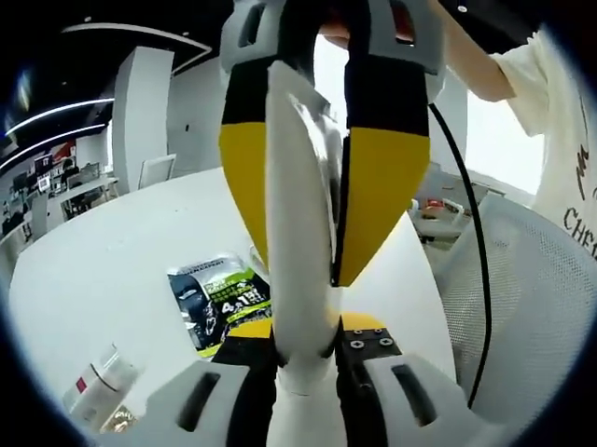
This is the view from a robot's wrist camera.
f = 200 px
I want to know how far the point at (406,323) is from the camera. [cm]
~18.0 cm

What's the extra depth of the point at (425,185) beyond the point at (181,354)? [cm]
~141.6 cm

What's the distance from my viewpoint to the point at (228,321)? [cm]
~17.8 cm

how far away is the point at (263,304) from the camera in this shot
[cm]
~20.6 cm

